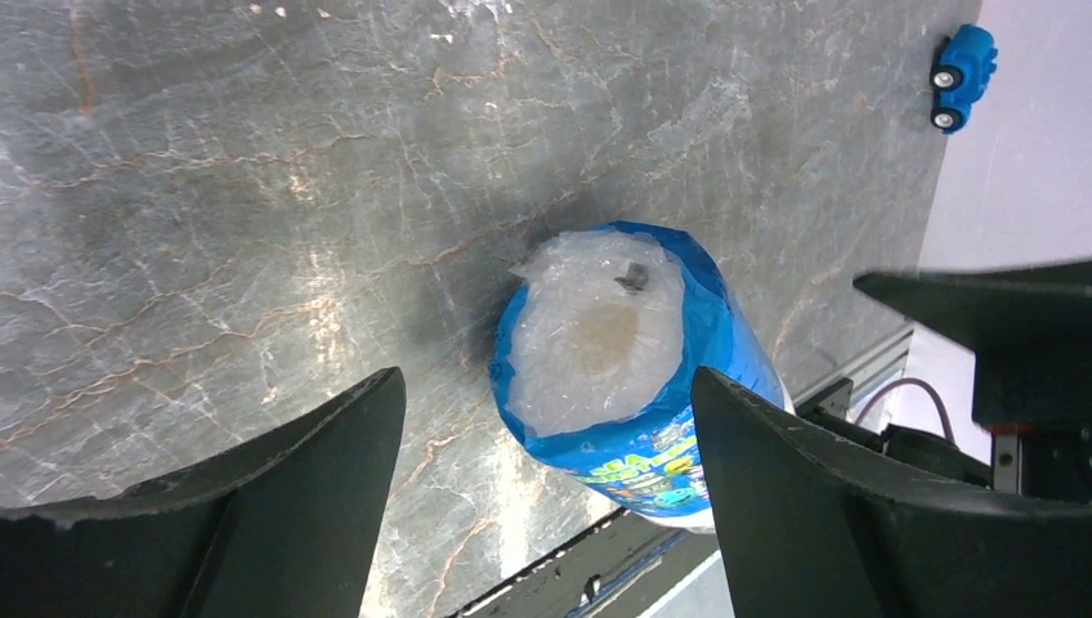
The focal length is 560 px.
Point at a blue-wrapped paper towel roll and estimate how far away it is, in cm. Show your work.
Location: (623, 316)
Edges: (566, 472), (707, 255)
Apparent size = √((707 - 566)² + (472 - 255)²) = 259 px
Physical size ≈ 10.1 cm
Depth = focal length × physical size / apparent size = 560 × 10.1 / 259 = 21.8 cm
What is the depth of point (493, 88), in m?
0.232
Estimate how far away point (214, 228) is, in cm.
17.9
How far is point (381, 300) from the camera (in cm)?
22.6
